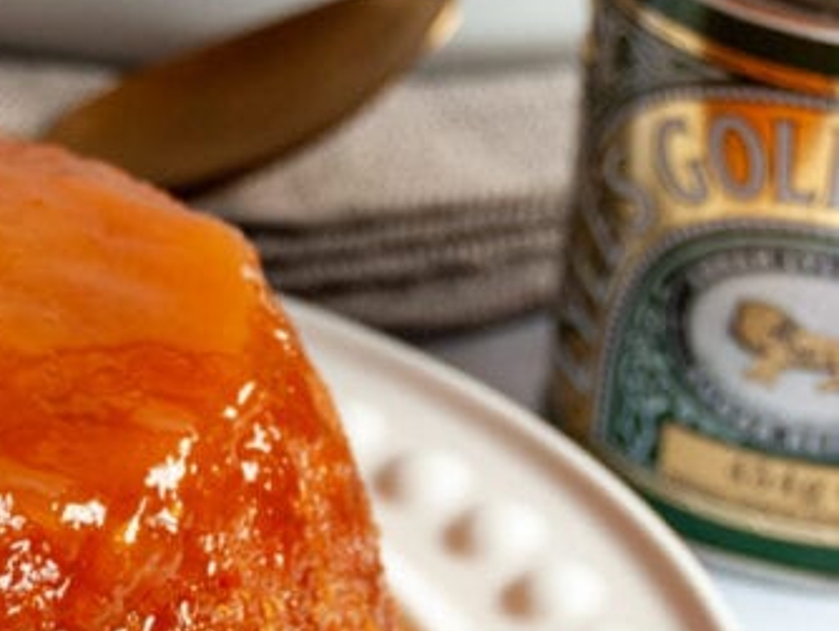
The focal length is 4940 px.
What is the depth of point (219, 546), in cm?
59.0
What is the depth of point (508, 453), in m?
0.67
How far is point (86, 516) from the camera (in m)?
0.58
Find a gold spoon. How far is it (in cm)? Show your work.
Pixel: (262, 84)
Opposite edges: (66, 147), (455, 8)
Apparent size = √((455 - 66)² + (147 - 8)²) = 413 px
True size ≈ 6.3 cm
Distance = focal length × true size / apparent size = 4940 × 6.3 / 413 = 75.4 cm
